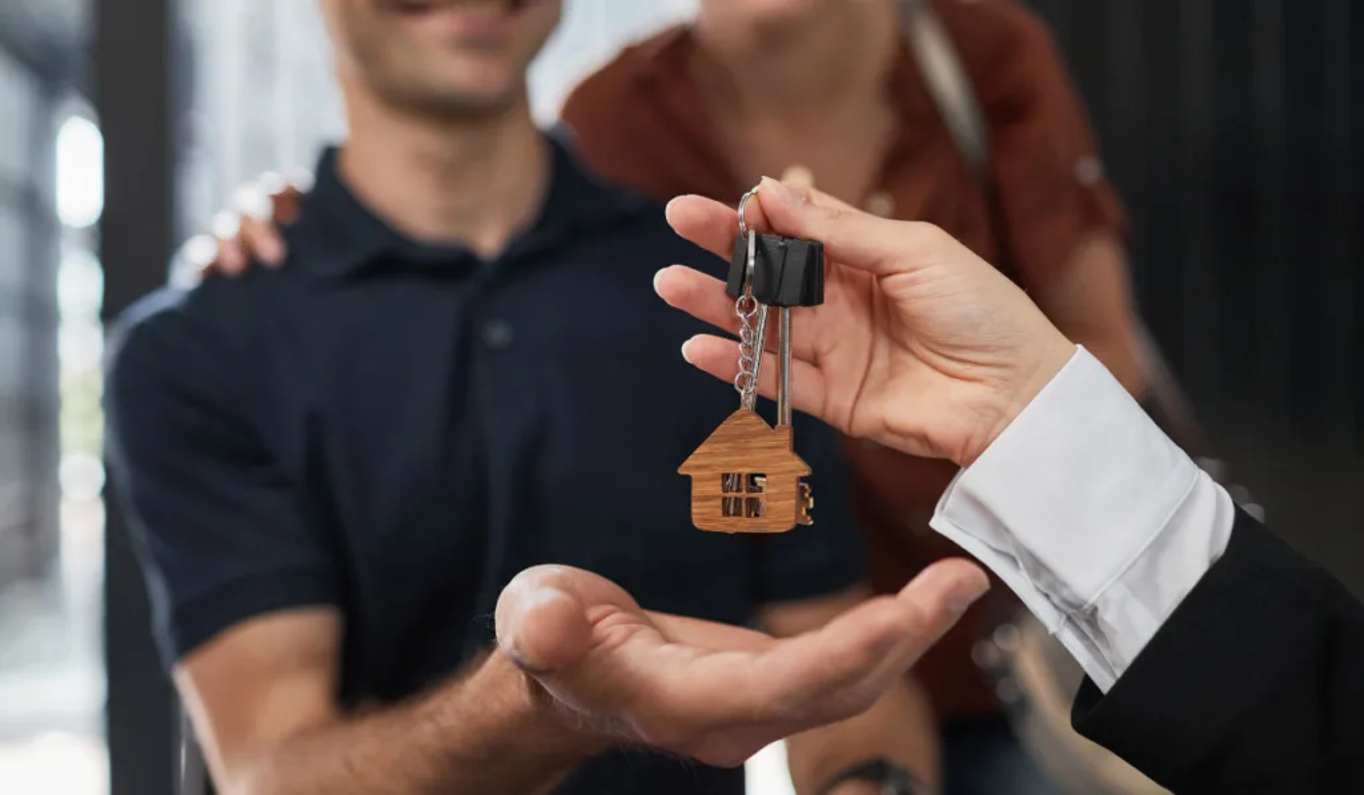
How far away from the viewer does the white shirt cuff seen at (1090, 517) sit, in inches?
It's 26.1 inches away.
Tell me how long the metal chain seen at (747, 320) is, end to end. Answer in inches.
Maybe 2.9 inches.
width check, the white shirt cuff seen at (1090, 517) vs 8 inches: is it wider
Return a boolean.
false
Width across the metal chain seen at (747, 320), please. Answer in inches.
Around 0.3 inches across.
